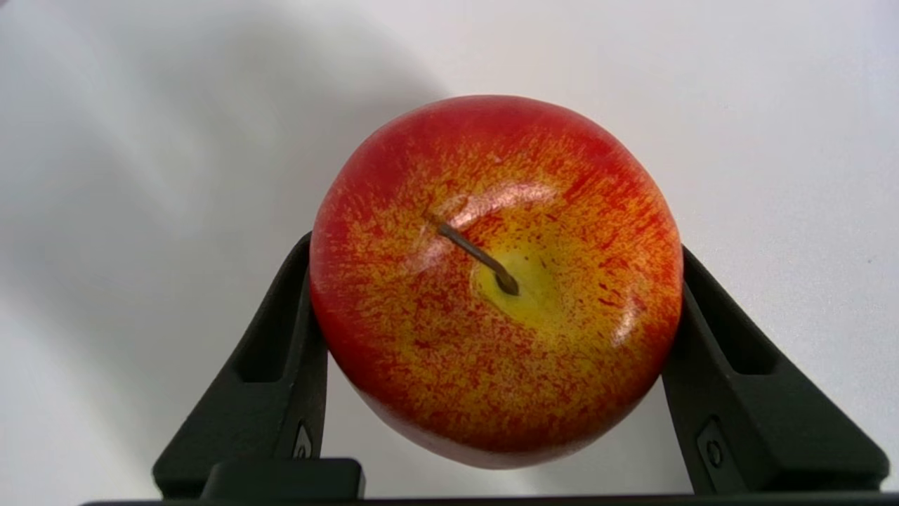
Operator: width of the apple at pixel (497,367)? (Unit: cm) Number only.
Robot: 7.0
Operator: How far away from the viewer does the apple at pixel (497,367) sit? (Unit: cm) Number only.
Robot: 7.6
